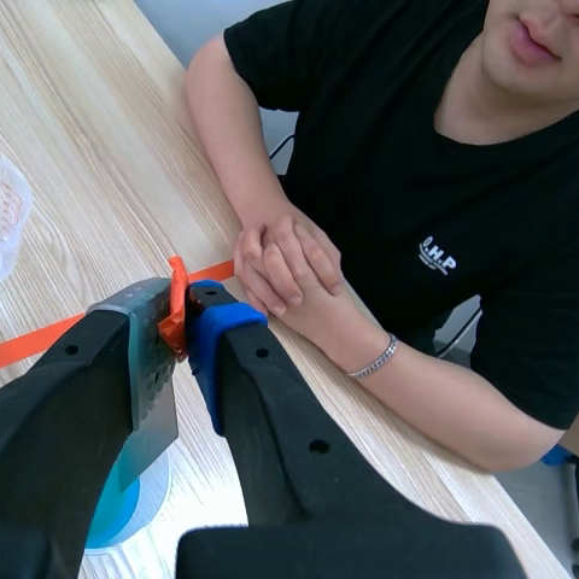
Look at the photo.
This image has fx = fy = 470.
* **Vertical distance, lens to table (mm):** 396
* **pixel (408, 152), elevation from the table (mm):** 145
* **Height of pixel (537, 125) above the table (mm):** 247
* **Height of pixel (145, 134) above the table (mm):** 0
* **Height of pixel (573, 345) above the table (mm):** 145
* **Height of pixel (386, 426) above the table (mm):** 0
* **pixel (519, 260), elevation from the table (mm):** 150
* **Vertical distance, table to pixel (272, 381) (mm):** 328
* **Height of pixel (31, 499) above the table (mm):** 314
